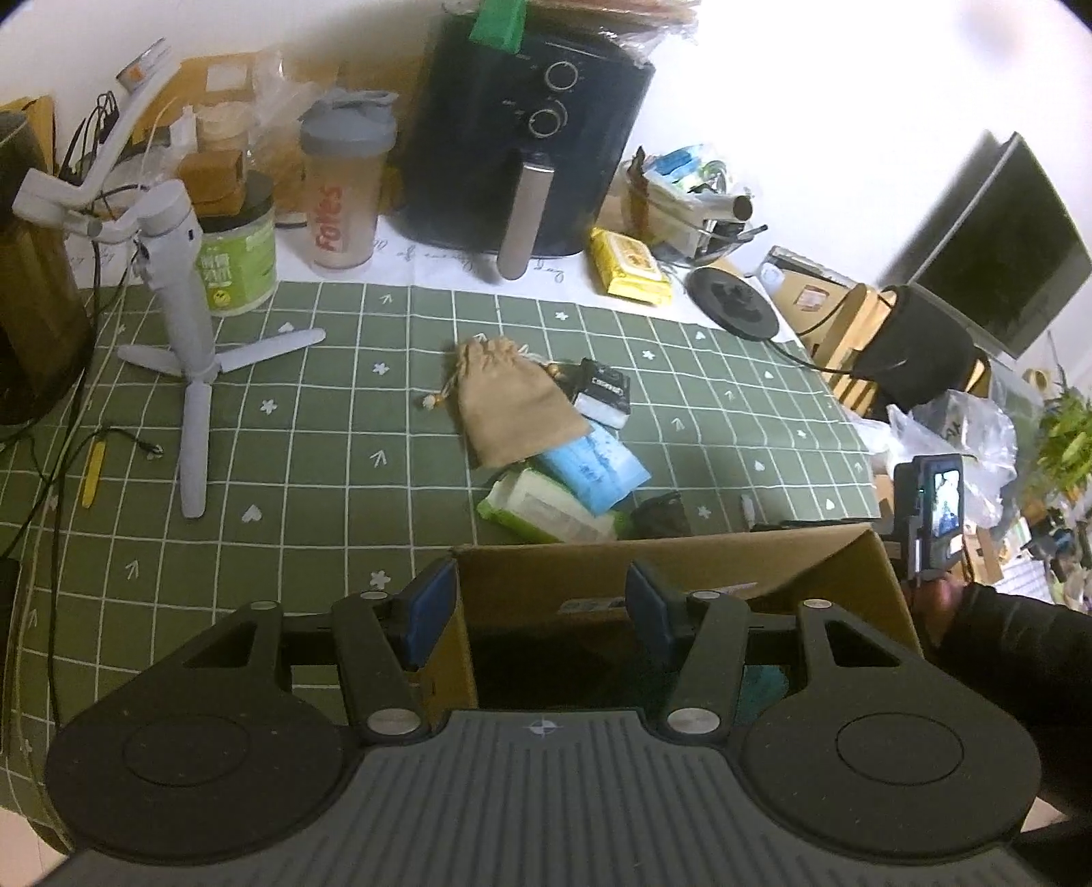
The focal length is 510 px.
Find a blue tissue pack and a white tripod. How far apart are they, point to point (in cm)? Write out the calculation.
Blue tissue pack: at (590, 468), depth ≈ 40.9 cm
White tripod: at (183, 340), depth ≈ 30.2 cm
Gap in the image plane ≈ 32.0 cm
Depth gap = 40.9 − 30.2 = 10.7 cm
Distance = √(gap in the image plane² + depth gap²) = √(32.0² + 10.7²) = 33.7 cm
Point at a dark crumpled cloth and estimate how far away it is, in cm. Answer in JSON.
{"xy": [658, 514], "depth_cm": 39.8}
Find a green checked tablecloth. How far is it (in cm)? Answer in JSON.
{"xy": [327, 424], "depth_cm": 39.1}
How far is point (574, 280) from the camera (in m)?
0.604
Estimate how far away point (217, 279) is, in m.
0.378
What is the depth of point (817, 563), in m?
0.296
